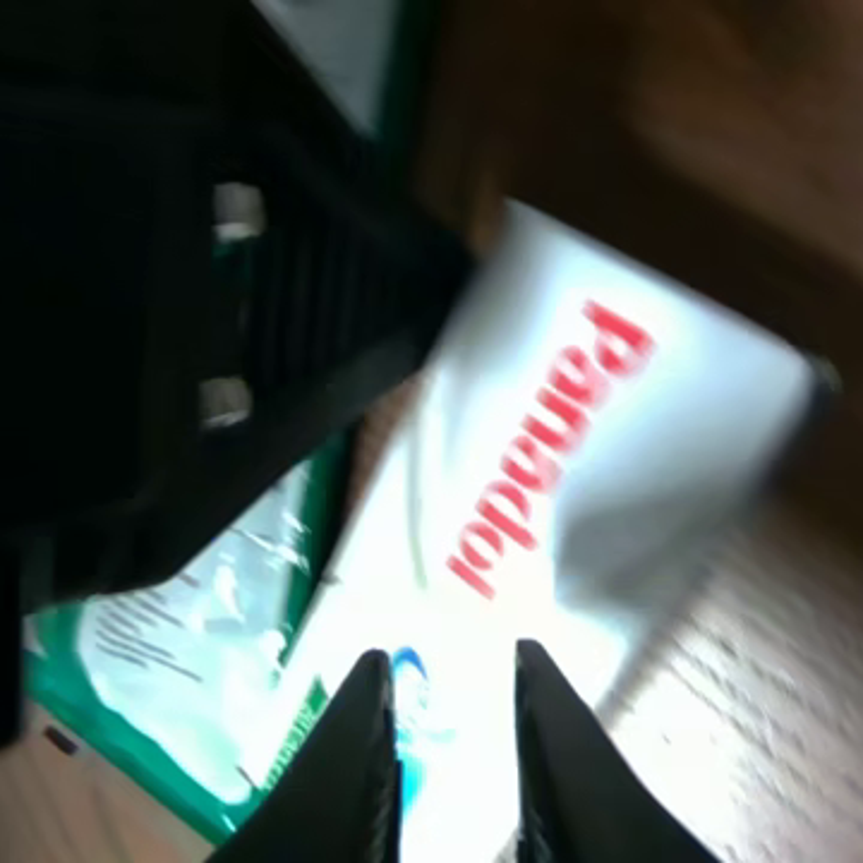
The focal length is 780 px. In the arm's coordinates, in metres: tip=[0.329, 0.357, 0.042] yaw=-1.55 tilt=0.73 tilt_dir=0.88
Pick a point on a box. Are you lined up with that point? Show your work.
Box: at (598, 483)
Spot straight below the gripper: (581, 640)
Error right in the image ≈ 0.005 m
Error up in the image ≈ 0.027 m
Image right, in the arm's axes = (cos(yaw), sin(yaw)) = (cos(-1.55), sin(-1.55)) = (0.021, -1.000)
Image up, in the arm's axes = (-sin(yaw), cos(yaw)) = (1.000, 0.021)
Move = error right * image right + error up * image up = 0.005 * (0.021, -1.000) + 0.027 * (1.000, 0.021) = (0.027, -0.004) m
Goal = tip + move = (0.329, 0.357) + (0.027, -0.004) = (0.356, 0.353) m
Distance to move = sqrt(0.027^2 + (-0.004)^2) = 0.027 m
Lined up (within 0.02 m)? 0.027 >= 0.02, so no
